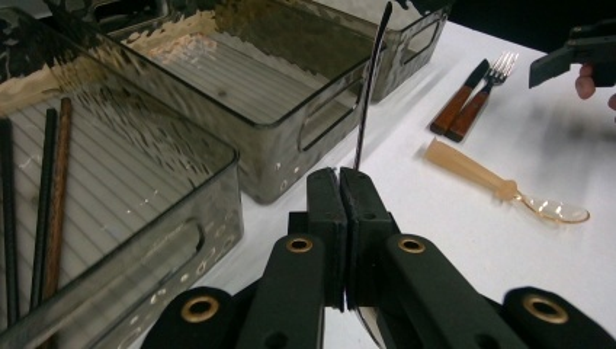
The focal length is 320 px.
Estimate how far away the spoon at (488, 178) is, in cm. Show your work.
Actual size ~ 13.4 cm
Opposite edges: (428, 150), (580, 222)
Apparent size = sqrt((580 - 428)**2 + (222 - 150)**2) = 168 px
Distance from the camera = focal length * actual size / apparent size = 320 * 13.4 / 168 = 25.5 cm
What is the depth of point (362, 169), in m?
0.27
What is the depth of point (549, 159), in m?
0.30
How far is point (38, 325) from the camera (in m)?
0.11
